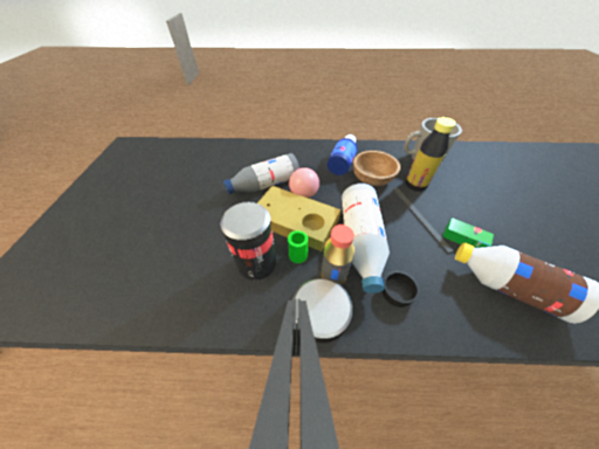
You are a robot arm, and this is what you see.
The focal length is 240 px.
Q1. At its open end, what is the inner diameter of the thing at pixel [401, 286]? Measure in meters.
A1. 0.047

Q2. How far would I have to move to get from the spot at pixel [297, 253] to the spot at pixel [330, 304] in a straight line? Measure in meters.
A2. 0.099

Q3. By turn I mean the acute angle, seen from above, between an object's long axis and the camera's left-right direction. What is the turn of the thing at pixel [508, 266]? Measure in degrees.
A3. 32

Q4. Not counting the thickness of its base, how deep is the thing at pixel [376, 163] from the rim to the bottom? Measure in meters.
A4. 0.036

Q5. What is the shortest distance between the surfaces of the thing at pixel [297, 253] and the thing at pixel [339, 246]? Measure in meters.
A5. 0.034

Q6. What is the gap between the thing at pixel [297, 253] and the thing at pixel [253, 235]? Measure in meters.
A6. 0.024

